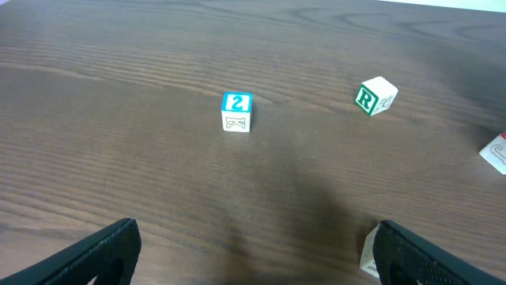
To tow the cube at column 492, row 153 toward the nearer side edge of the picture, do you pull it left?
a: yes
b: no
b: no
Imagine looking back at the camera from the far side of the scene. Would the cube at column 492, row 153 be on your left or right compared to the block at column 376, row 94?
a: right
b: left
b: left
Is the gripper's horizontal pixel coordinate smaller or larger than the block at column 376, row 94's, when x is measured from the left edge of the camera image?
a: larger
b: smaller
b: smaller
